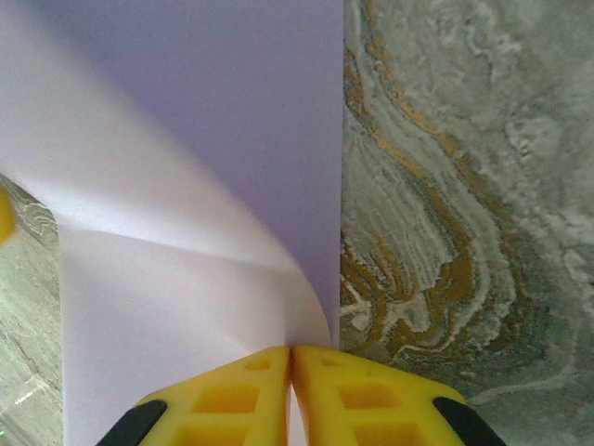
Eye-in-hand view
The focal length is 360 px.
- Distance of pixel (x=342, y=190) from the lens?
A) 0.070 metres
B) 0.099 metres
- A
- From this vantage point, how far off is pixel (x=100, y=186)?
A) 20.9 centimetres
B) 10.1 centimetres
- B
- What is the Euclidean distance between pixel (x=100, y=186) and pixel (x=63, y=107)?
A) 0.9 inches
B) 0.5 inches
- A
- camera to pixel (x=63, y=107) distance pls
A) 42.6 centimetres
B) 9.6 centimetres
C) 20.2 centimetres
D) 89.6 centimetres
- B
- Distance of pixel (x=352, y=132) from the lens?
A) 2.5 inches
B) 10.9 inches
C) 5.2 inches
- A
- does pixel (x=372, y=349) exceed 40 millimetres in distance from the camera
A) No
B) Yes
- B
